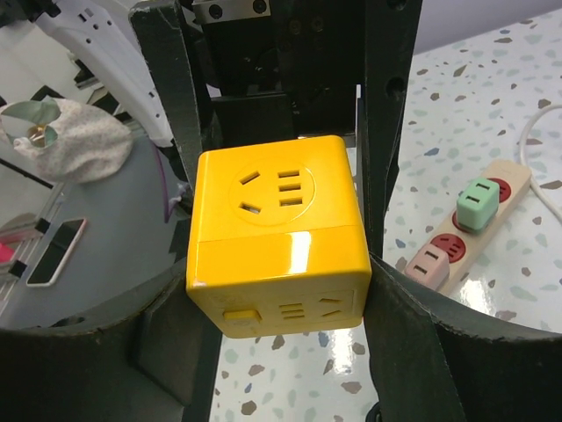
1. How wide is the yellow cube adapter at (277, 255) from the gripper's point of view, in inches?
2.2 inches
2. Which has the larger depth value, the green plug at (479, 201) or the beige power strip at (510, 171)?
The beige power strip
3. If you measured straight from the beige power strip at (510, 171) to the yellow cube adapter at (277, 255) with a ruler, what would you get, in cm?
39.5 centimeters
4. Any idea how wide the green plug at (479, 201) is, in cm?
5.4 centimeters
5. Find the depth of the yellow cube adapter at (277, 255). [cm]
10.5 centimeters
